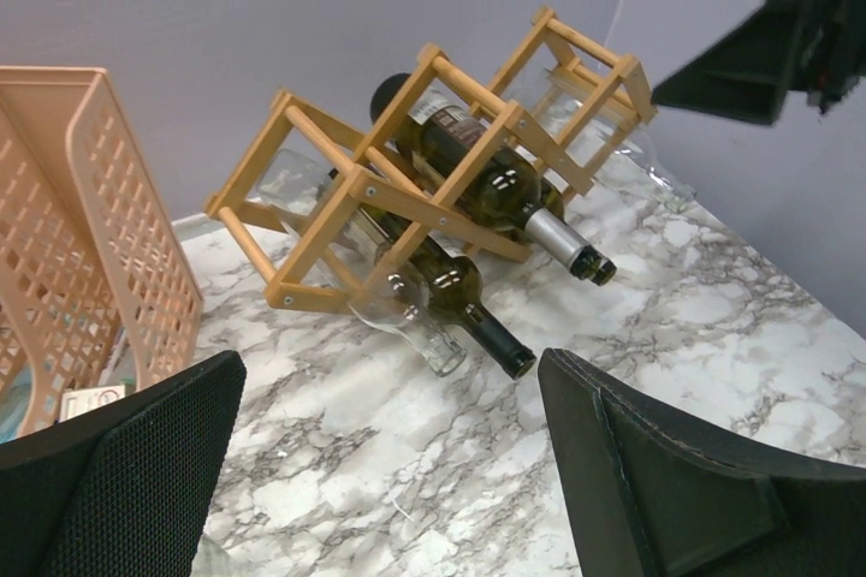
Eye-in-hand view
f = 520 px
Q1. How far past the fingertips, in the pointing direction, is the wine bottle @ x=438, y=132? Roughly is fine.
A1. 36cm

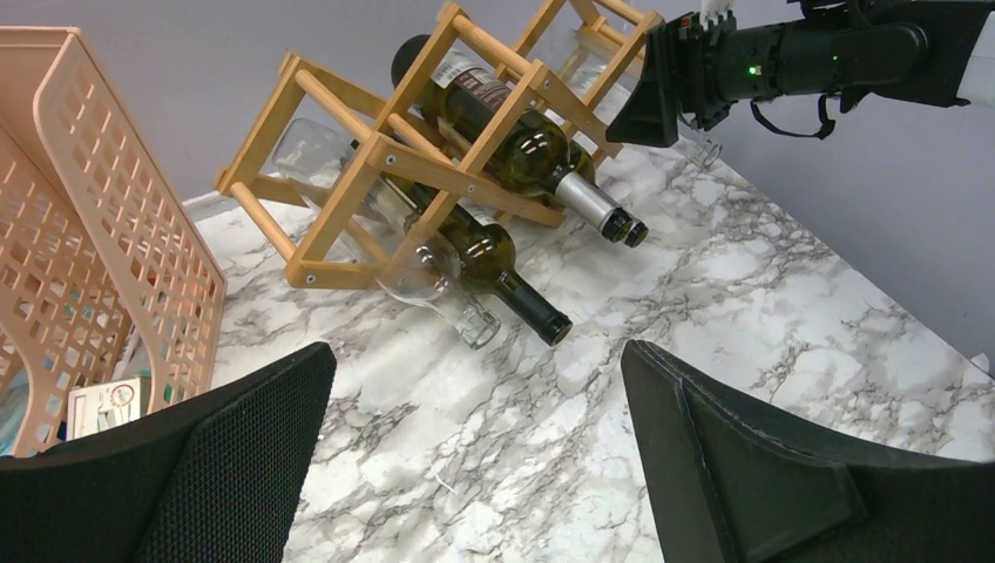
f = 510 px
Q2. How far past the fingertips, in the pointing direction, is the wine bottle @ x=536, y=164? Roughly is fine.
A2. 29cm

